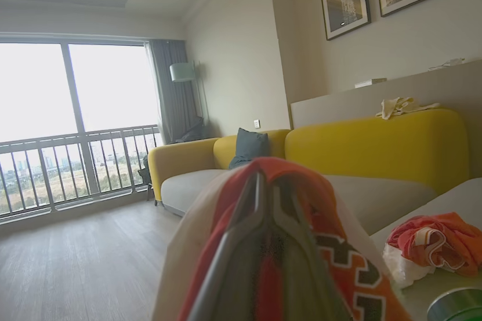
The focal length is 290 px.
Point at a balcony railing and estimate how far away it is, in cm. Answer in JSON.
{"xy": [55, 171], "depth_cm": 305.4}
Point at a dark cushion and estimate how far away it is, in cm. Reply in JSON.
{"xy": [253, 143], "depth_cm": 219.4}
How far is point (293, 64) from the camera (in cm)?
247.1
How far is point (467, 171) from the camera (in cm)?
138.4
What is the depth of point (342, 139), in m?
1.682
